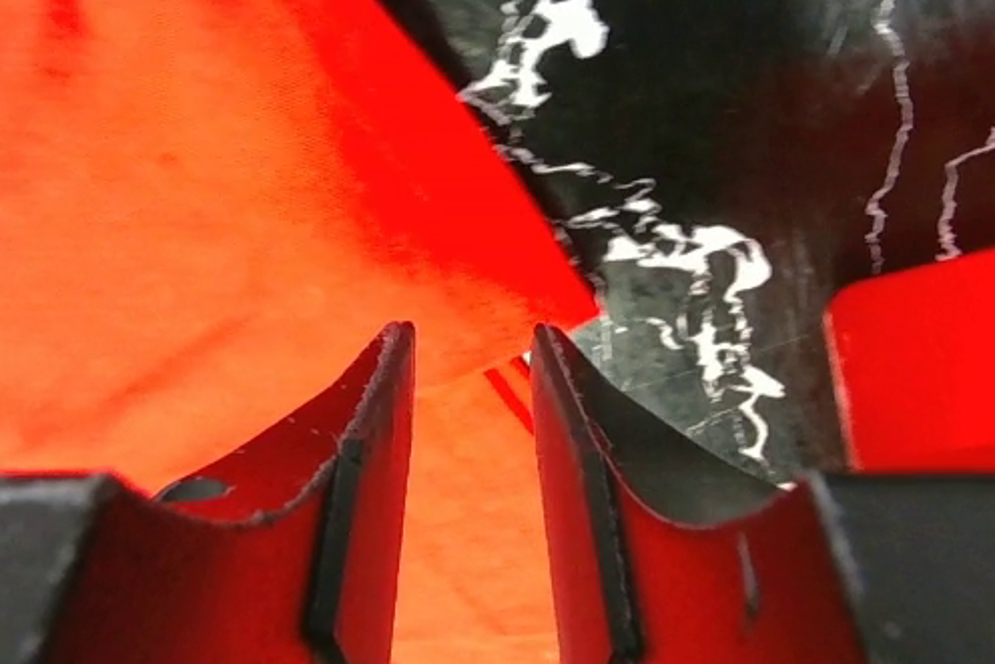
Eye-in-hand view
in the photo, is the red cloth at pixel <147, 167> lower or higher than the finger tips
higher
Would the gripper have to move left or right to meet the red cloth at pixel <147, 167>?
left
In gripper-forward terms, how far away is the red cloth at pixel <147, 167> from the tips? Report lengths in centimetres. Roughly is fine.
around 4 cm
